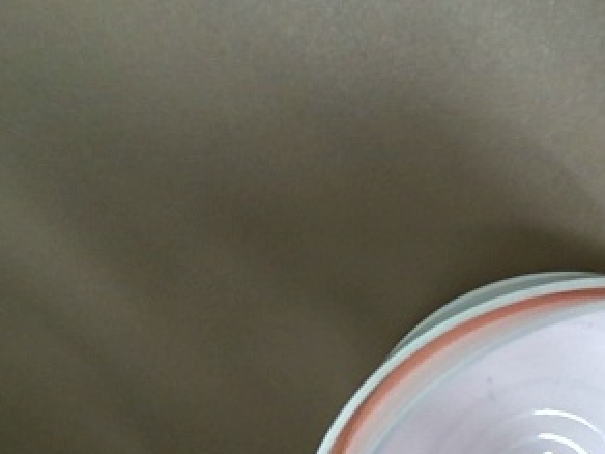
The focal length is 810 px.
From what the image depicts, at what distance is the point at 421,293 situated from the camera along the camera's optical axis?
19.8cm

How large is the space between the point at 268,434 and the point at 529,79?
110 mm

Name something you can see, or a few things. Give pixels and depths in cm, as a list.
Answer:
- white bowl (419, 357): 17.6 cm

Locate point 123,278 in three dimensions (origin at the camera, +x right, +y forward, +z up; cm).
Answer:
(-4.4, 20.3, -1.3)

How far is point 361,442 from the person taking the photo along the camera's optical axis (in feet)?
0.533

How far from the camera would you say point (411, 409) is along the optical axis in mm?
160

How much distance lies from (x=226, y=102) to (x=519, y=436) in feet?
0.340

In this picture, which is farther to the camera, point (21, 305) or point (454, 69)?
point (21, 305)

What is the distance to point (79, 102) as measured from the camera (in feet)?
0.638

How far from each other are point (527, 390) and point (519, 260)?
0.033m

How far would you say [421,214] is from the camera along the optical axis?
0.194m

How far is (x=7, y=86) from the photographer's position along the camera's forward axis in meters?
0.195

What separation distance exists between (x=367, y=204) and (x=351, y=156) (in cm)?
1.2

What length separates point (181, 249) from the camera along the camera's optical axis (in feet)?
0.658

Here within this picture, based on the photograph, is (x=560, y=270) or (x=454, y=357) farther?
(x=560, y=270)

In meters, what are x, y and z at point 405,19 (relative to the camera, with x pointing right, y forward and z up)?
(0.024, 0.185, 0.047)

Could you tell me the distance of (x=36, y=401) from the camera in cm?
21.2
